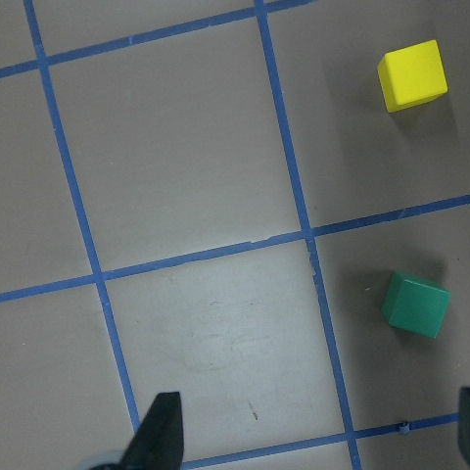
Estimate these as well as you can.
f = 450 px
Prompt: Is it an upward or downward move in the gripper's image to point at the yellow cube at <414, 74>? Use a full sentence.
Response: Pointing the TCP at the yellow cube at <414, 74> means moving it in the image up.

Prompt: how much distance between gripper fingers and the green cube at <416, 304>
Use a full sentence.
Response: The straight-line distance between the gripper tips and the green cube at <416, 304> is 31.8 centimetres.

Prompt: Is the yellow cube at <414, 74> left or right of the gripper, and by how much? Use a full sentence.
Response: Taken left-right from the claw, the yellow cube at <414, 74> is located 11.2 centimetres to the right.

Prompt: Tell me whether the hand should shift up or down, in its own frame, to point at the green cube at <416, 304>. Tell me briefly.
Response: The gripper should go down.

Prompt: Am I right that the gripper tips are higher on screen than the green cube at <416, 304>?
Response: No.

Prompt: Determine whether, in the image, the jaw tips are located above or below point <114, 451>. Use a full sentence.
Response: The jaw tips appear above point <114, 451> in the image.

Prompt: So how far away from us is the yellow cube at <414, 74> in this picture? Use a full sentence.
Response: Along the camera's viewing axis, the yellow cube at <414, 74> is 42.5 centimetres out.

